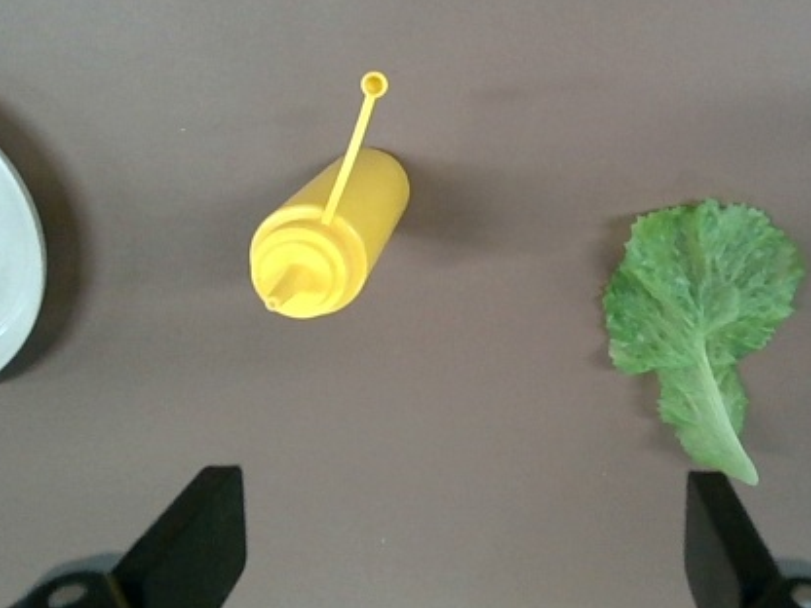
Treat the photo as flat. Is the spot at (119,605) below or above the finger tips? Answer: below
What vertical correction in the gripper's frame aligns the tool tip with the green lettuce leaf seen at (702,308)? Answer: 2.7 cm down
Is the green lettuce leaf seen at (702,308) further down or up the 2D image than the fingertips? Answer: up
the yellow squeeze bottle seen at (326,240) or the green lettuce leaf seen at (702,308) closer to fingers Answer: the yellow squeeze bottle
